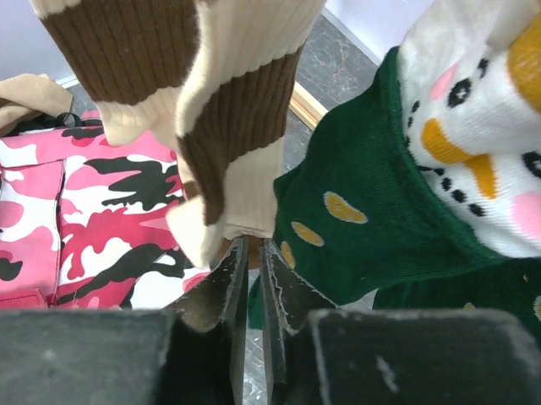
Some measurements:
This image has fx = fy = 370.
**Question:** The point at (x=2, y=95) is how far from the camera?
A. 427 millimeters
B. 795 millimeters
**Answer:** A. 427 millimeters

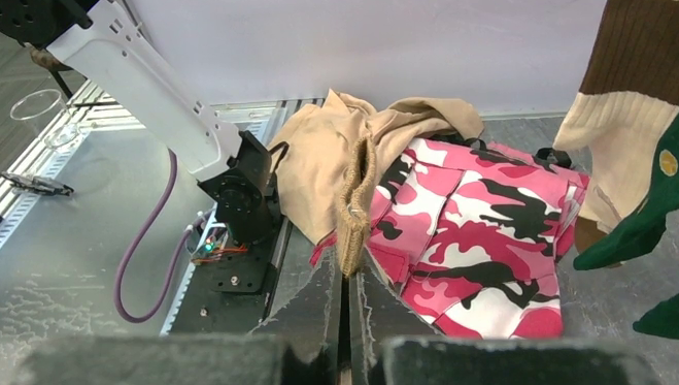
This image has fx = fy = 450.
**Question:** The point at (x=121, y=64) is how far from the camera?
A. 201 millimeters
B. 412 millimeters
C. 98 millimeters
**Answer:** B. 412 millimeters

